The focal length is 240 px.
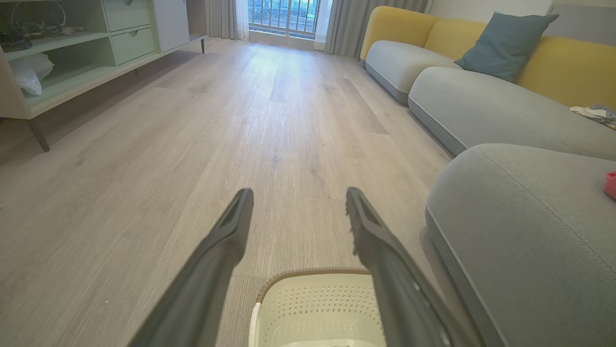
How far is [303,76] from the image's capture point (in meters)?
2.17

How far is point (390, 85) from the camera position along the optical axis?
1.99m

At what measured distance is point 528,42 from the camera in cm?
138.2

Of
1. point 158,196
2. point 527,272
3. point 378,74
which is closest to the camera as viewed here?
point 527,272

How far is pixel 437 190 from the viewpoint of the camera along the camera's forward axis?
2.174 feet

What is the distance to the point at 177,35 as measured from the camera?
1.64 metres

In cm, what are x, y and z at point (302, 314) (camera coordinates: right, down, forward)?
(-0.6, 31.0, 49.4)

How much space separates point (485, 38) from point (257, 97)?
1644mm

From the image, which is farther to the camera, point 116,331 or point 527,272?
point 116,331

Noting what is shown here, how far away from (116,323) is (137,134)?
2.645ft

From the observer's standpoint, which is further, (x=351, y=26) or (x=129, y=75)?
(x=351, y=26)

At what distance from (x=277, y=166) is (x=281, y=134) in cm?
27.5

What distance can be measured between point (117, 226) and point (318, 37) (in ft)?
11.45

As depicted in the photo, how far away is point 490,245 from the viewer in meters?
0.47

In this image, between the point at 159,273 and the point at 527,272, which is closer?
the point at 527,272

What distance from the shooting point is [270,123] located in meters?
1.28

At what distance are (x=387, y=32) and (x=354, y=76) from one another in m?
0.69

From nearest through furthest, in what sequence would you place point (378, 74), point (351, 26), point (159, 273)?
point (159, 273), point (378, 74), point (351, 26)

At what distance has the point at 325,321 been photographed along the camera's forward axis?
1.638ft

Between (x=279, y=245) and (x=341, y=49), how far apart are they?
3436 millimetres

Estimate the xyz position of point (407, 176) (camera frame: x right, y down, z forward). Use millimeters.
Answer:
(455, 44, 1055)

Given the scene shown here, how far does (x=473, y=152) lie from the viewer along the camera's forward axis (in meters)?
0.58

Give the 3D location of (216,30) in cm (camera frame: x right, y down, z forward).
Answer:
(-120.5, -184.2, 315.1)
